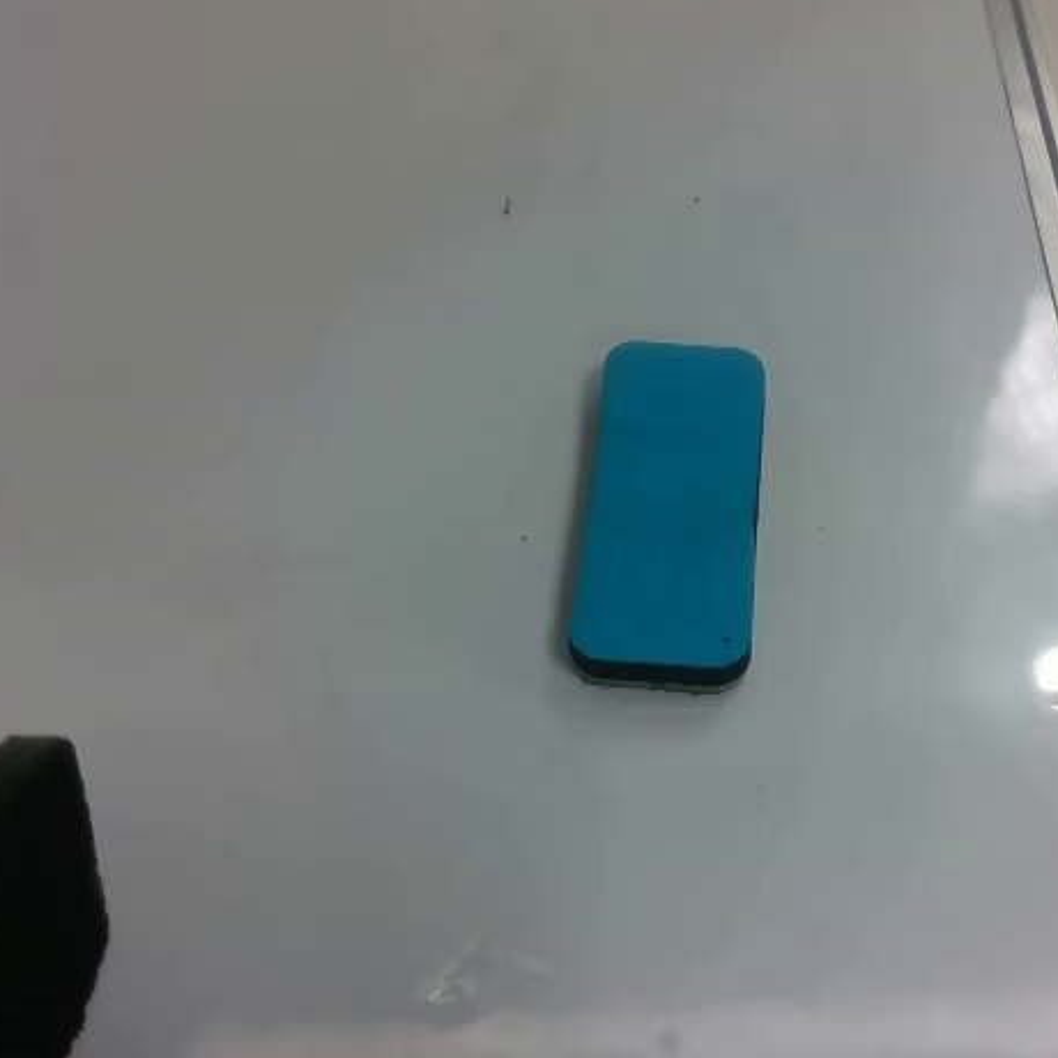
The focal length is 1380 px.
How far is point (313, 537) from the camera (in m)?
0.416
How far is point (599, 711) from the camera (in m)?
0.381
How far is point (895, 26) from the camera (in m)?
0.539
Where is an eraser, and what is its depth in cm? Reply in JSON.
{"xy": [668, 514], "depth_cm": 39.6}
